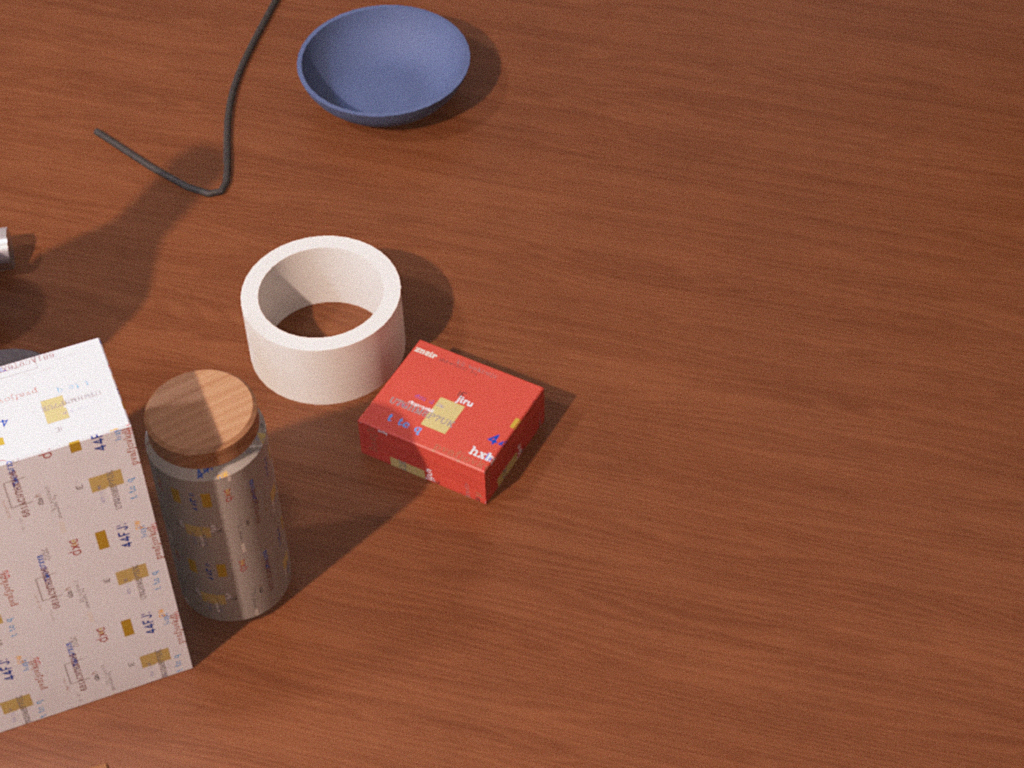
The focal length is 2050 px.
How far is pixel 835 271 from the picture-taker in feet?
4.257

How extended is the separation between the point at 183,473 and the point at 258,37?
520 millimetres

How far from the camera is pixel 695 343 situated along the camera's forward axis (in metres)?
1.260

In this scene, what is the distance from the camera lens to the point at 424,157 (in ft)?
4.523

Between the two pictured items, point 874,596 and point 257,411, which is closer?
point 257,411

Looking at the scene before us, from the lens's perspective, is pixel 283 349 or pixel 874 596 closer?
pixel 874 596

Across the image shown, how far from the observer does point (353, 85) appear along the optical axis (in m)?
1.424

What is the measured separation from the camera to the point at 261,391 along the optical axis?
4.077 ft

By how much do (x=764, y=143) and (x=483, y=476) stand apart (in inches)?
14.08

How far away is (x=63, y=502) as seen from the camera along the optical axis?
97.8 cm

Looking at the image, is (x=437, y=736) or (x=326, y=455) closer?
(x=437, y=736)

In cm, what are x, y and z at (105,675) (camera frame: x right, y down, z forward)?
(-21.5, 15.4, 108.6)

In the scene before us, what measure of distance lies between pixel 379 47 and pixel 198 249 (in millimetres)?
219

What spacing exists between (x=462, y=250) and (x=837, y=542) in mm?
322

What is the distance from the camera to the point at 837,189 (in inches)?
53.05

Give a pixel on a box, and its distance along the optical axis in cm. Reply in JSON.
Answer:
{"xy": [452, 421], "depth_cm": 118.3}

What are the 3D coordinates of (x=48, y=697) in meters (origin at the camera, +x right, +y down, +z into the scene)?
(-0.244, 0.165, 1.081)

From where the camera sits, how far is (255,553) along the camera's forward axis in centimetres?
108.9
